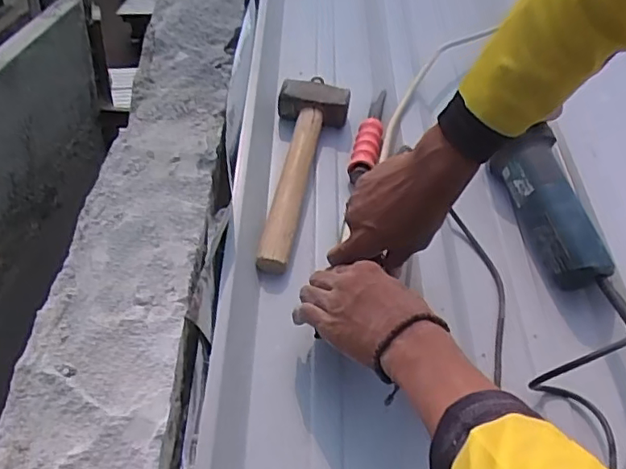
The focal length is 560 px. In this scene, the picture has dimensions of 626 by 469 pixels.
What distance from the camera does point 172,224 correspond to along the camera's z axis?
0.519 metres

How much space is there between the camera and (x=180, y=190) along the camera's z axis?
1.814ft

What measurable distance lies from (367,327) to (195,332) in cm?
15.2

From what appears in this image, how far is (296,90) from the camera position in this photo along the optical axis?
2.328ft

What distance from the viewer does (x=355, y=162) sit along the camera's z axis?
2.175 ft

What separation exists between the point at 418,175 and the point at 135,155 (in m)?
0.286

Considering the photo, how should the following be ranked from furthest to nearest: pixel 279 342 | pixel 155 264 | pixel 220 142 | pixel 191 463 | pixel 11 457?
pixel 220 142 → pixel 279 342 → pixel 155 264 → pixel 191 463 → pixel 11 457

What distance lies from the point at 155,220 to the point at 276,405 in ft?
0.651

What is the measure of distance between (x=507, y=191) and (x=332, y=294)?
1.033 ft

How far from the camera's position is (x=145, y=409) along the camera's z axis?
40.9 centimetres

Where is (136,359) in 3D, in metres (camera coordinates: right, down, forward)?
(-0.135, 0.097, 0.433)

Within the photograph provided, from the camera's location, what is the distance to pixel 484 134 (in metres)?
0.442

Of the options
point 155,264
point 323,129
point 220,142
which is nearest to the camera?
point 155,264

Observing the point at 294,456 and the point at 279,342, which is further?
the point at 279,342

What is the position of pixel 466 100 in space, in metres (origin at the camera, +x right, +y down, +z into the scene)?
(0.118, -0.103, 0.433)

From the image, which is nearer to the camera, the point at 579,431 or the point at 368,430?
the point at 368,430

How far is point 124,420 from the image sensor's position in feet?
1.321

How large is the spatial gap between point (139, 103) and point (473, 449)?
0.542m

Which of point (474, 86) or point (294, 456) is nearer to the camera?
point (474, 86)

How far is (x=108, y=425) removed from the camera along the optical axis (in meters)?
0.399

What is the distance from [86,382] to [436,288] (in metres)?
0.383

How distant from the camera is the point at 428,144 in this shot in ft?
1.528

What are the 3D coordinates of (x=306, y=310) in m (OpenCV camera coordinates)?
(-0.006, 0.065, 0.485)
